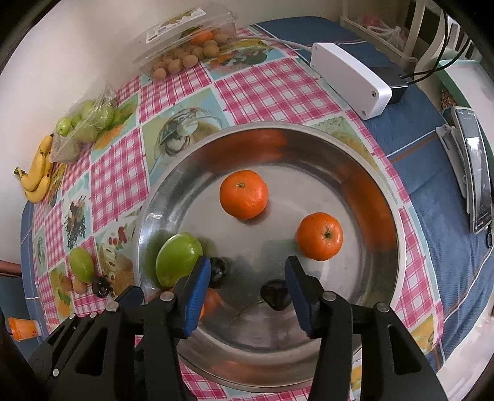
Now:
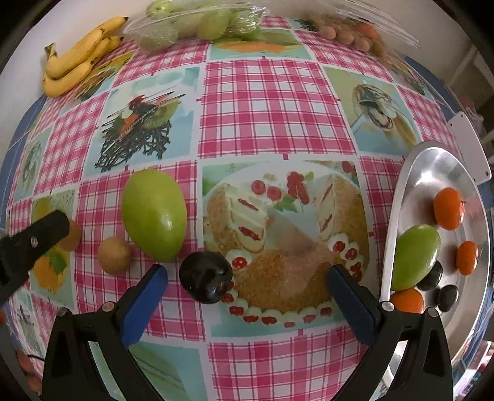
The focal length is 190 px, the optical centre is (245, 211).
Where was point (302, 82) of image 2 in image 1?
[126, 156]
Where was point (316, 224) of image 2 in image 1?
[131, 251]
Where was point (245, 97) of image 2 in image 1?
[103, 187]
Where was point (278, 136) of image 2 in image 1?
[114, 208]
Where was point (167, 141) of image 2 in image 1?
[84, 227]
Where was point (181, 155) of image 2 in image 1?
[89, 234]
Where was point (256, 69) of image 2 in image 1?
[108, 161]
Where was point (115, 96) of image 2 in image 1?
[64, 203]
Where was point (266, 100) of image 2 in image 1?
[110, 184]
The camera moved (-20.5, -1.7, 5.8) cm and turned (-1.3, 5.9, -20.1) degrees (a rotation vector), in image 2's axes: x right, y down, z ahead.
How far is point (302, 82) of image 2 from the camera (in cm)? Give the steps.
In image 1: (126, 156)
Lens distortion: too large to triangulate
Depth ≈ 14.5 cm
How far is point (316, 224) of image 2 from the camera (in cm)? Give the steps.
In image 1: (131, 251)
Lens distortion: too large to triangulate
Depth ≈ 11.6 cm
